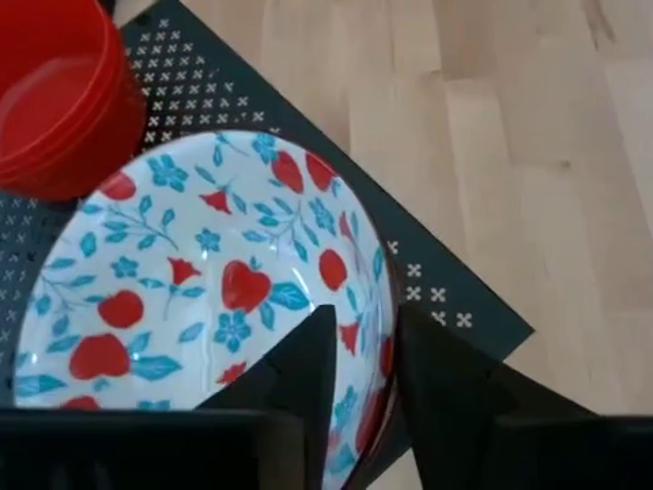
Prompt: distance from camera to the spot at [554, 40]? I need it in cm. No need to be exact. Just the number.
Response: 43

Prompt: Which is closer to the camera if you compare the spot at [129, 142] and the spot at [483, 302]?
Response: spot at [483, 302]

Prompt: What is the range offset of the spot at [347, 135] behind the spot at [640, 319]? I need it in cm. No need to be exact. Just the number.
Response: 11

